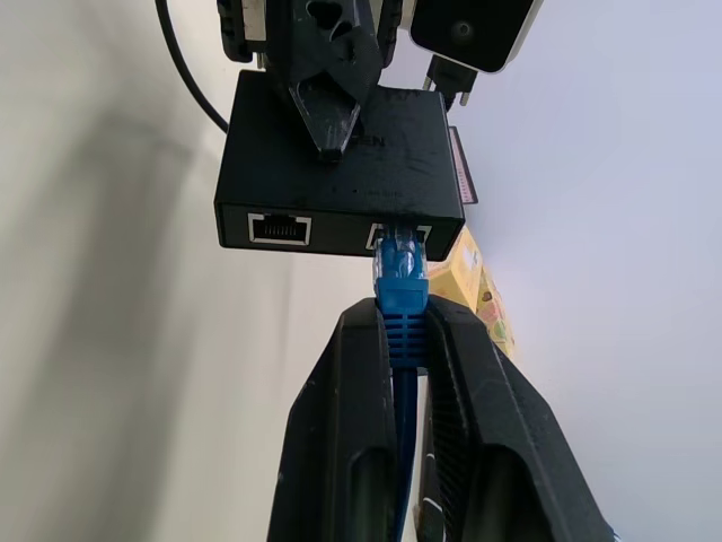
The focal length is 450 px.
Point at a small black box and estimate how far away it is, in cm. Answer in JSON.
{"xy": [282, 200], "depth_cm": 10.8}
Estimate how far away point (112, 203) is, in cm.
19.4
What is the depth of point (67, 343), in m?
0.153
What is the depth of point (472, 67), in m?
0.163
